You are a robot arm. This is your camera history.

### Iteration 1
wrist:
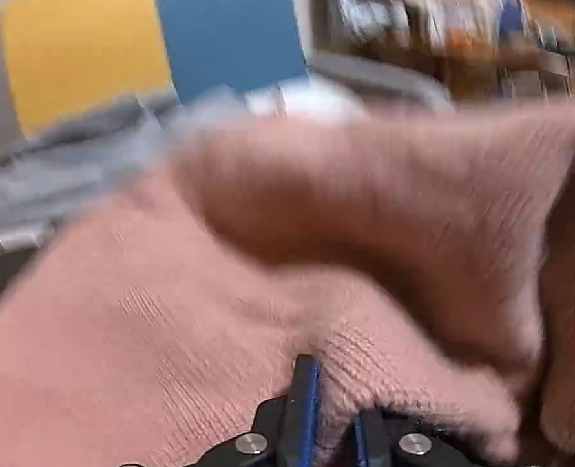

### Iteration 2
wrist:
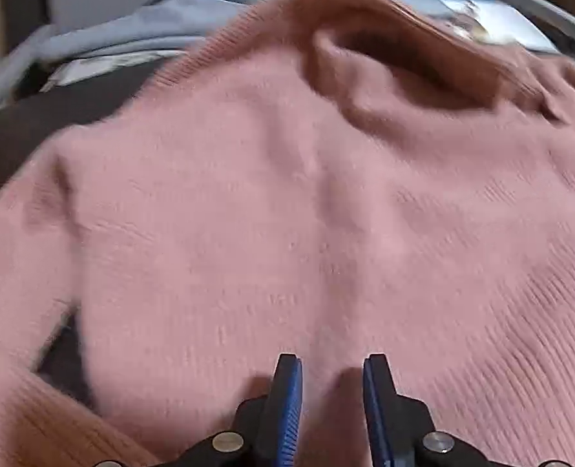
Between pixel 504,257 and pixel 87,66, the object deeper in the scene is pixel 87,66.
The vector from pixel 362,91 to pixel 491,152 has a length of 0.08 m.
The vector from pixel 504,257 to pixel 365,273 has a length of 0.06 m.
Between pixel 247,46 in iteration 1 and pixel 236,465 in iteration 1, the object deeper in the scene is pixel 247,46 in iteration 1.
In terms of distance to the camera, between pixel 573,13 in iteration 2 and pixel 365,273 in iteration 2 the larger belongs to pixel 573,13 in iteration 2.
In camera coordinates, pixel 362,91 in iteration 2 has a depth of 0.21 m.
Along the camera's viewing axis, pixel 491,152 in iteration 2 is 0.18 m out.
